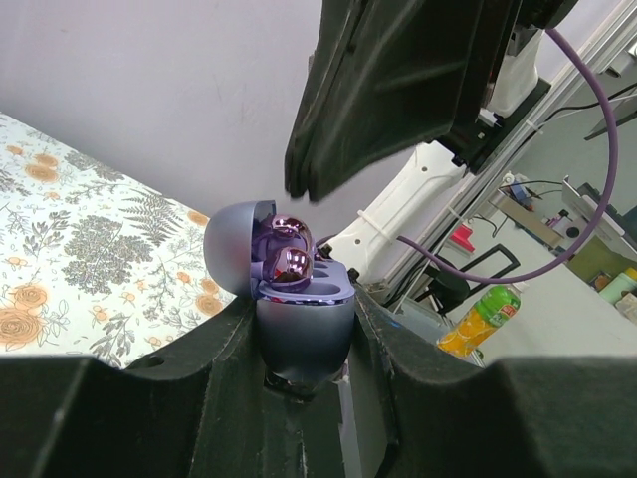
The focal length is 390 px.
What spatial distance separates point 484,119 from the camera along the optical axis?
467 mm

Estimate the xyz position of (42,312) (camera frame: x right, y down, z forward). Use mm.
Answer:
(-264, 68, 379)

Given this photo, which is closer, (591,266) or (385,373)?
(385,373)

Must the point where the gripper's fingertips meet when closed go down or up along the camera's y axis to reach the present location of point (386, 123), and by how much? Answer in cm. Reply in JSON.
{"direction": "up", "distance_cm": 5.6}

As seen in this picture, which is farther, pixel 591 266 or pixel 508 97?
pixel 591 266

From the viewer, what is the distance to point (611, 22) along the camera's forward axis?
0.639 metres

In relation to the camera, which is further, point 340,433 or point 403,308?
point 403,308

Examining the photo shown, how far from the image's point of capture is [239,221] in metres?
0.099

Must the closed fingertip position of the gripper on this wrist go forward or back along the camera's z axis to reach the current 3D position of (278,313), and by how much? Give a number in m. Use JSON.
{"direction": "back", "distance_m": 0.051}

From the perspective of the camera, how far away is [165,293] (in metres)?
0.497

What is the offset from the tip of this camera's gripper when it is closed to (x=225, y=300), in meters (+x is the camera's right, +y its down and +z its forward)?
(-0.120, 0.064, 0.407)

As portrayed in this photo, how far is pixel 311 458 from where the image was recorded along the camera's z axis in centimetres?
42.2

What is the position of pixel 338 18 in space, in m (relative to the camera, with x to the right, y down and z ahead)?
(0.008, -0.063, 0.109)

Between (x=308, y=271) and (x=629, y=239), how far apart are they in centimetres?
68.7

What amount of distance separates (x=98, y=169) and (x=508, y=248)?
6.499ft

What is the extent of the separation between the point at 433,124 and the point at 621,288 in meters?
2.459

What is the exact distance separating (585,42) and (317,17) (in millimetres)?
464

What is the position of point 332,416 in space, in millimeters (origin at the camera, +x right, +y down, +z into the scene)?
(28, 220, 491)

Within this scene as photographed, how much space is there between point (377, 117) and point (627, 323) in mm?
2321

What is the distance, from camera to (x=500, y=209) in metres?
0.767

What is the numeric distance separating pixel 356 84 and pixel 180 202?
69.5cm

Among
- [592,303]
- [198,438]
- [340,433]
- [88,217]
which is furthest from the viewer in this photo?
[592,303]

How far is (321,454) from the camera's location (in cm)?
43.5

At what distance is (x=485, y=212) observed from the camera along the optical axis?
774 mm

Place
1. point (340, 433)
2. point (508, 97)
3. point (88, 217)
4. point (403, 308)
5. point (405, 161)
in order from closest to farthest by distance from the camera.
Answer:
point (508, 97) < point (340, 433) < point (88, 217) < point (405, 161) < point (403, 308)

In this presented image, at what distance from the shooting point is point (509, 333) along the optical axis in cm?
218.1

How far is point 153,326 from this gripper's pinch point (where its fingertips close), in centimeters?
35.3
